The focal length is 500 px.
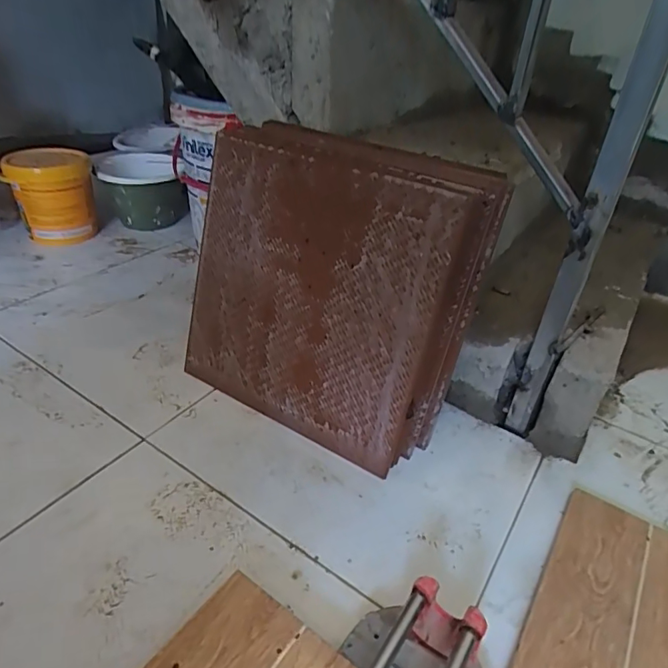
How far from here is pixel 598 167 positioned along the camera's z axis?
1.914ft

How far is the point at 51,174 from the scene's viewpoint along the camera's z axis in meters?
1.14

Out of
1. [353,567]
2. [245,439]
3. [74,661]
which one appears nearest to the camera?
[74,661]

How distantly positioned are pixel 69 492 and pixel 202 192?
713 millimetres

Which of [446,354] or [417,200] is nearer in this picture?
[417,200]

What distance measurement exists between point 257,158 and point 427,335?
355mm

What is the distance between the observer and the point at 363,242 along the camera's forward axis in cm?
64.9

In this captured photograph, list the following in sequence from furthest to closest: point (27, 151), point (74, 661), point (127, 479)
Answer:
point (27, 151) > point (127, 479) > point (74, 661)

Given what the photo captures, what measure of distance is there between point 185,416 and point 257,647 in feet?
1.26

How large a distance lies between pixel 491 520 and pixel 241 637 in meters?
0.36

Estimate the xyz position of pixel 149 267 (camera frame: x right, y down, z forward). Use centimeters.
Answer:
(-44.5, -16.2, 119.6)

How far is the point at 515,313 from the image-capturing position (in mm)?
847

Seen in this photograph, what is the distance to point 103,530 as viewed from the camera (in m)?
0.62

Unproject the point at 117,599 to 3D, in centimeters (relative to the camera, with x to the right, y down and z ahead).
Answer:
(-24.0, 29.4, 54.8)

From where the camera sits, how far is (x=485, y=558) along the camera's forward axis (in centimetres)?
62.5

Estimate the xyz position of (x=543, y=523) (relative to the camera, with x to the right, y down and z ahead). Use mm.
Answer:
(281, 253, 663)

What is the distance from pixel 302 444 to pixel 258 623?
27.7 cm

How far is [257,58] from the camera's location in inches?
34.62

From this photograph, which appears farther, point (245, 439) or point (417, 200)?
point (245, 439)

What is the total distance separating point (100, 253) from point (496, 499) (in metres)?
1.07

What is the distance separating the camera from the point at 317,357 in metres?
0.72

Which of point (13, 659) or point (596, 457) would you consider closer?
point (13, 659)

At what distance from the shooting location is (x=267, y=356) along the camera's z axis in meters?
0.77
